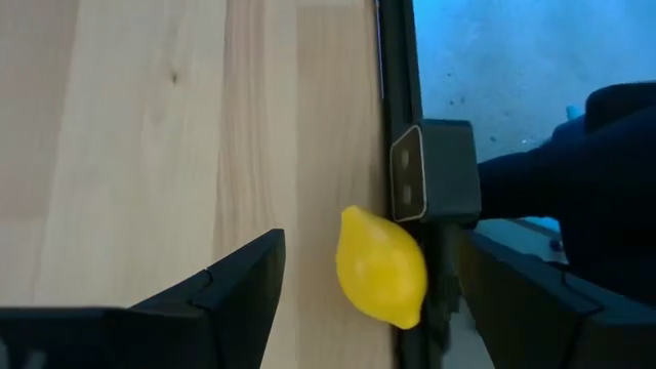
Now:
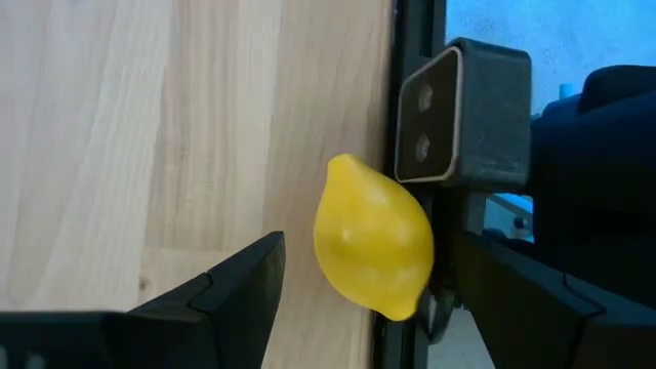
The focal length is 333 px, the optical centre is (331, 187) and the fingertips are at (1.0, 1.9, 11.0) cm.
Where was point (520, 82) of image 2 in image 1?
[466, 143]
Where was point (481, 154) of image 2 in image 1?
[443, 196]
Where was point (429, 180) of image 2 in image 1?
[413, 219]
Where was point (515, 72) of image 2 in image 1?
[461, 137]
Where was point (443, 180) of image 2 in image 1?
[420, 218]
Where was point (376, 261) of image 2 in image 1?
[384, 284]
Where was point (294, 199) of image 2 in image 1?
[319, 242]
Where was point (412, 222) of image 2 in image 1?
[408, 252]
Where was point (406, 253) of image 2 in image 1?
[405, 276]
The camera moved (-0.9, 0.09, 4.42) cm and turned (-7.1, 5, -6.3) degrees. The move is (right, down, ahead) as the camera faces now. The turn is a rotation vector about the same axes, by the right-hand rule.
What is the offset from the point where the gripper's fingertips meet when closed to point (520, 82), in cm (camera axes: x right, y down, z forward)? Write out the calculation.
Match in image 1: (466, 143)
Lens distortion: small
Without the rotation = (466, 143) rotated by (7.1, -5, 6.3) degrees = (442, 116)
Parallax in x = 442 - 520 = -78 px
Pixels from centre = 442 - 331 = 111 px
Depth = (focal length × move right - pixels from centre × move ahead) / parallax = (333 × (-0.9) - 111 × 4.42) / (-78) = (-299.7 - 490.62) / (-78) = -790.32 / (-78) = 10.1 cm
Right of the camera = (x - centre x) × depth / focal length = (520 - 331) × 10.1 / 333 = 5.7 cm
Down from the camera = (y - centre y) × depth / focal length = (82 - 187) × 10.1 / 333 = -3.2 cm
From the fingertips = (right, down, depth) - fingertips = (5.7, -3.2, 10.1) - (1.0, 1.9, 11.0) = (4.7, -5.1, -0.9) cm
Would the fingertips close on that exact spot? no
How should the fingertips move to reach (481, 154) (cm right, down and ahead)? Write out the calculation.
Match in image 1: (443, 196)
Lens distortion: small
Without the rotation = (443, 196) rotated by (7.1, -5, 6.3) degrees = (412, 165)
Parallax in x = 412 - 481 = -69 px
Pixels from centre = 412 - 331 = 81 px
Depth = (focal length × move right - pixels from centre × move ahead) / parallax = (333 × (-0.9) - 81 × 4.42) / (-69) = (-299.7 - 358.02) / (-69) = -657.72 / (-69) = 9.5 cm
Right of the camera = (x - centre x) × depth / focal length = (481 - 331) × 9.5 / 333 = 4.3 cm
Down from the camera = (y - centre y) × depth / focal length = (154 - 187) × 9.5 / 333 = -0.9 cm
From the fingertips = (right, down, depth) - fingertips = (4.3, -0.9, 9.5) - (1.0, 1.9, 11.0) = (3.3, -2.8, -1.5) cm
Would the fingertips close on that exact spot? no
